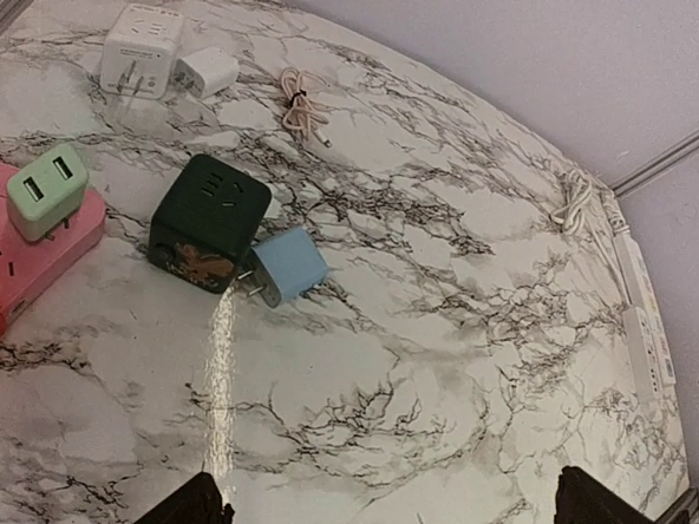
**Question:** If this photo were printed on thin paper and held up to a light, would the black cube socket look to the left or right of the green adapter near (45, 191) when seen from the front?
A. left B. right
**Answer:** B. right

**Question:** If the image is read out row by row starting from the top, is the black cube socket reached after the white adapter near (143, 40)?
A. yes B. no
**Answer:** A. yes

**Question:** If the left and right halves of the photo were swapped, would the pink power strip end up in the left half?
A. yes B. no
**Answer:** B. no

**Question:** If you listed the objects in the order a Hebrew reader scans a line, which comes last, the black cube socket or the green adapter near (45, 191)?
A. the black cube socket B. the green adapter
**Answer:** B. the green adapter

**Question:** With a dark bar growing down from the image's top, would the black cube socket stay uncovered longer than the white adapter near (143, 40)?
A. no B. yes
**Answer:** B. yes

